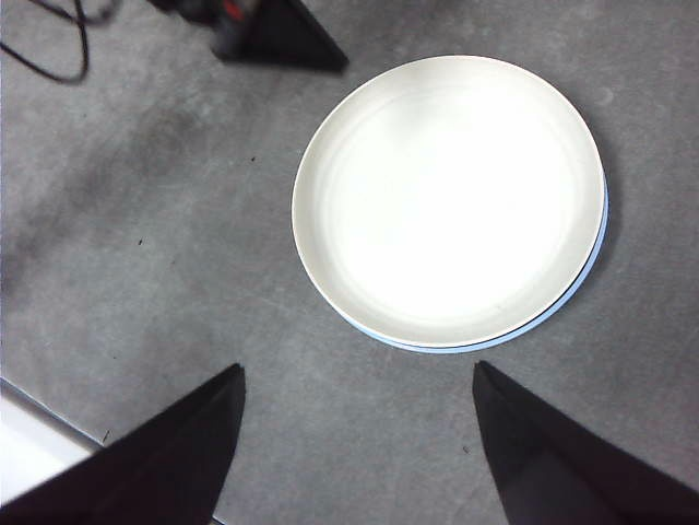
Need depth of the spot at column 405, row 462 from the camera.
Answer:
The distance between the lens and the spot at column 405, row 462 is 30.6 centimeters.
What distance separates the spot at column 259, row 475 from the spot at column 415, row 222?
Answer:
In the real scene, the spot at column 259, row 475 and the spot at column 415, row 222 are separated by 20.3 centimeters, point to point.
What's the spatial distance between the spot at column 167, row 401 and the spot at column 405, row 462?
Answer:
distance from the spot at column 167, row 401 to the spot at column 405, row 462 is roughly 18.3 centimeters
